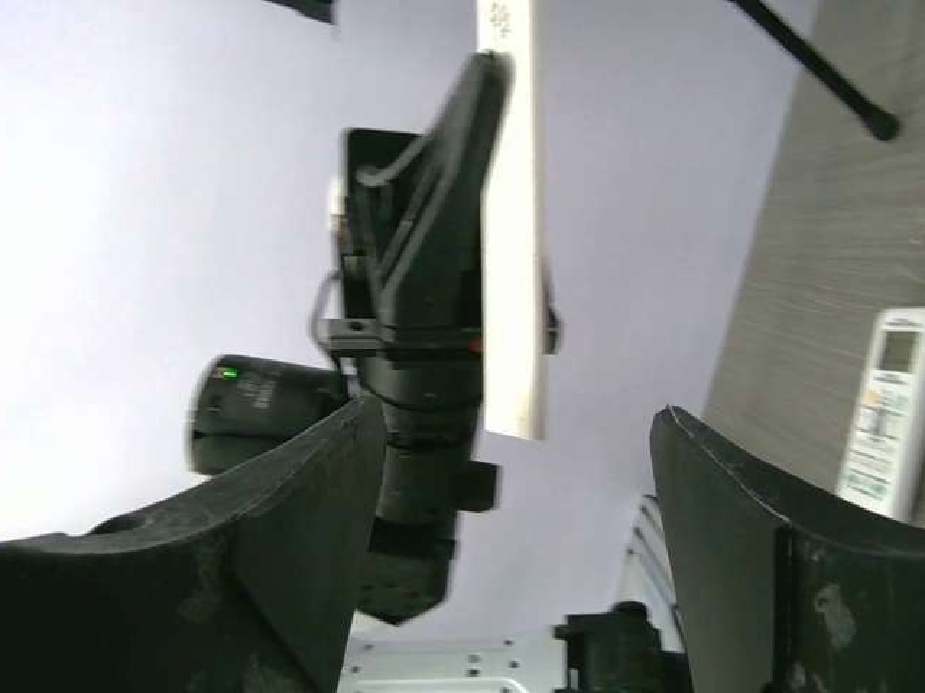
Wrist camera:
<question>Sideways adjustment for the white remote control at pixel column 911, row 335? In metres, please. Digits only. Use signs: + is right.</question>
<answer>0.231</answer>
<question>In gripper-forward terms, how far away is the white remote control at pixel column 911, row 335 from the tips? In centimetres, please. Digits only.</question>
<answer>16.1</answer>
